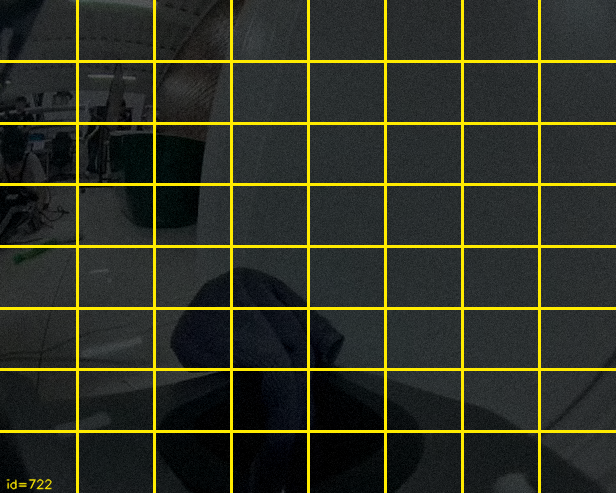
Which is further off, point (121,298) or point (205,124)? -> point (205,124)
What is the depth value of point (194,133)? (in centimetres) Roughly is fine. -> 143
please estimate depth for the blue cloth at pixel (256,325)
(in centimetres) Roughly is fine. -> 8
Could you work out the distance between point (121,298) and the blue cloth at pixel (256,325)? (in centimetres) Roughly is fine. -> 64
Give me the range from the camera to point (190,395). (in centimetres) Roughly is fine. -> 5
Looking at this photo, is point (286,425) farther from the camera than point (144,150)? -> No.
